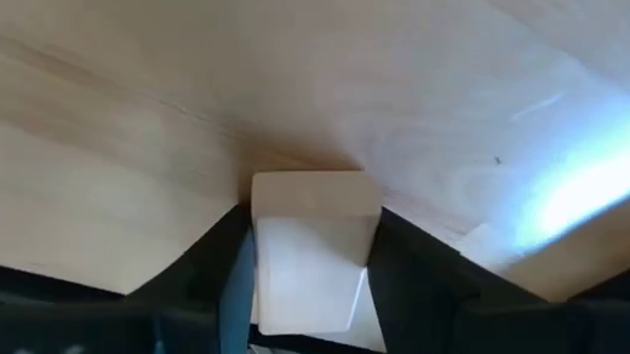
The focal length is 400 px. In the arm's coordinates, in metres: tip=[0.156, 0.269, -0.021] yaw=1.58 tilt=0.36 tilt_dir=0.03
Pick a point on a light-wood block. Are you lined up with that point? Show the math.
Light-wood block: at (313, 241)
Where the gripper would land: (313, 215)
Gap right in the picture ≈ -0.002 m
Gap up in the picture ≈ 0.011 m (as if seen from straight overhead; perspective puts the point's pixel below the landing spot)
Picture right, in the arm's axes = (cos(yaw), sin(yaw)) = (cos(1.58), sin(1.58)) = (-0.009, 1.000)
Picture up, in the arm's axes = (-sin(yaw), cos(yaw)) = (-1.000, -0.009)
Move = gap right × picture right + gap up × picture up = -0.002 × (-0.009, 1.000) + 0.011 × (-1.000, -0.009) = (-0.011, -0.002) m
Goal = tip + move = (0.156, 0.269) + (-0.011, -0.002) = (0.145, 0.267) m
Length of the move = √((-0.011)² + (-0.002)²) = 0.011 m
Lined up (within 0.02 m)? 0.011 < 0.02, so yes
